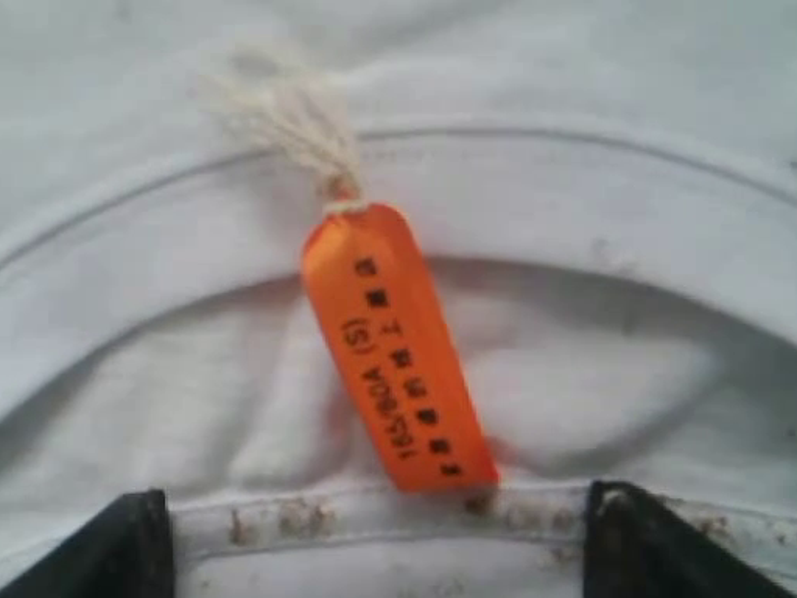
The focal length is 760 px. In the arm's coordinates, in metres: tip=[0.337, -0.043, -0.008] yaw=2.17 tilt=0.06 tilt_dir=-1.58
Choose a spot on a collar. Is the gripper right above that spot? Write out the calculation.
Collar: at (389, 555)
Spot straight below the gripper: (381, 517)
Gap right in the picture ≈ 0.001 m
Gap up in the picture ≈ -0.007 m
Picture right, in the arm's axes = (cos(yaw), sin(yaw)) = (cos(2.17), sin(2.17)) = (-0.564, 0.826)
Picture up, in the arm's axes = (-sin(yaw), cos(yaw)) = (-0.826, -0.564)
Move = gap right × picture right + gap up × picture up = 0.001 × (-0.564, 0.826) + (-0.007) × (-0.826, -0.564) = (0.005, 0.005) m
Target = tip + move = (0.337, -0.043) + (0.005, 0.005) = (0.342, -0.038) m
Length of the move = √(0.005² + 0.005²) = 0.007 m
Lined up (within 0.02 m)? 0.007 < 0.02, so yes
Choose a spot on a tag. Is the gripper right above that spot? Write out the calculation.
Tag: at (396, 351)
Spot straight below the gripper: (381, 517)
Gap right in the picture ≈ 0.002 m
Gap up in the picture ≈ 0.033 m
Picture right, in the arm's axes = (cos(yaw), sin(yaw)) = (cos(2.17), sin(2.17)) = (-0.564, 0.826)
Picture up, in the arm's axes = (-sin(yaw), cos(yaw)) = (-0.826, -0.564)
Move = gap right × picture right + gap up × picture up = 0.002 × (-0.564, 0.826) + 0.033 × (-0.826, -0.564) = (-0.028, -0.017) m
Target = tip + move = (0.337, -0.043) + (-0.028, -0.017) = (0.309, -0.060) m
Length of the move = √((-0.028)² + (-0.017)²) = 0.033 m
Lined up (within 0.02 m)? 0.033 ≥ 0.02, so no
